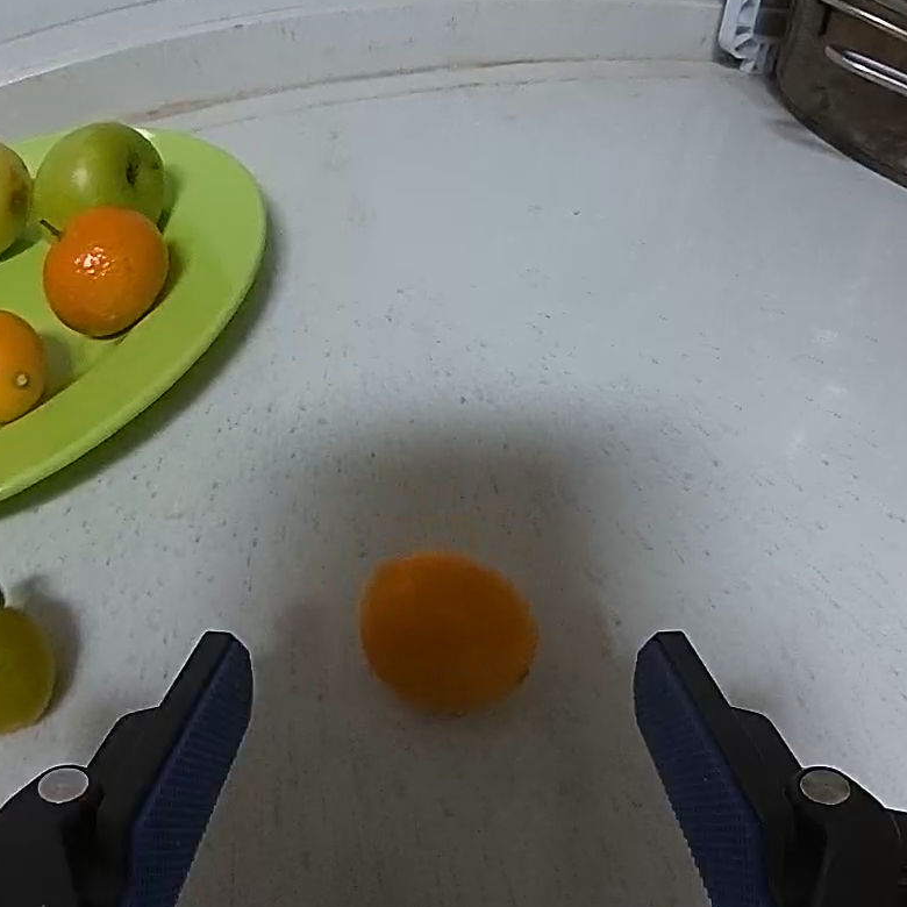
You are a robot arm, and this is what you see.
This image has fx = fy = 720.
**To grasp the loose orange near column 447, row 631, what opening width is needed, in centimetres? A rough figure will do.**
About 4 centimetres.

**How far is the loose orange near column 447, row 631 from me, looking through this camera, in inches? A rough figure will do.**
It's 5 inches away.

